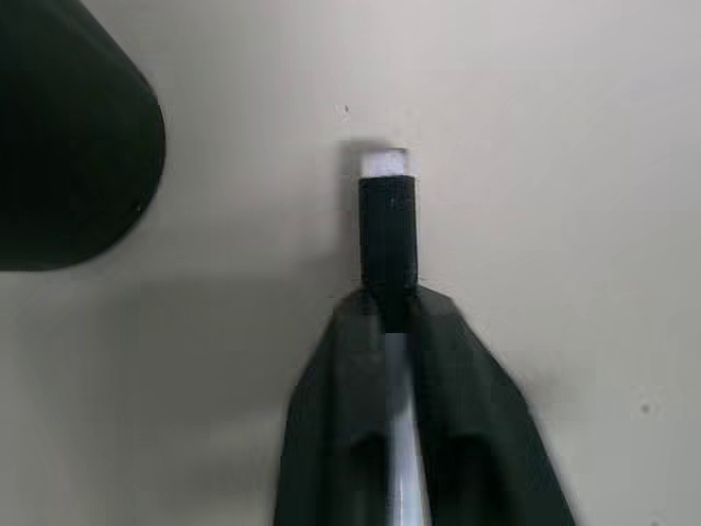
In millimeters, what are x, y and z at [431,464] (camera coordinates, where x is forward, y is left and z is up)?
(64, -12, -30)

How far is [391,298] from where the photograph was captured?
92mm

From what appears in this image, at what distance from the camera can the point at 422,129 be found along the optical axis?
0.10 m

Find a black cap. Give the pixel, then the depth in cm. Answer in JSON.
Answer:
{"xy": [388, 225], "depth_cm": 9.4}

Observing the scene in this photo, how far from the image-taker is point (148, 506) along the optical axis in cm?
9.2

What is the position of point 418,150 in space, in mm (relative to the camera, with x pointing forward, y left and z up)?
(101, -16, 26)

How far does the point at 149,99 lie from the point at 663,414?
13.7 centimetres

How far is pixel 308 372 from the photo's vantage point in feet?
0.24

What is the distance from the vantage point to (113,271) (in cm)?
10.3

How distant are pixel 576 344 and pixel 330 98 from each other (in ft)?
0.27

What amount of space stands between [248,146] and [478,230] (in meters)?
0.06

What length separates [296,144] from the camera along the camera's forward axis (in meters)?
0.10

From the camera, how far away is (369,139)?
4.01 inches

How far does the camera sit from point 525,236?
10.0cm

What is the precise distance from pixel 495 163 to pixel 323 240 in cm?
4.4
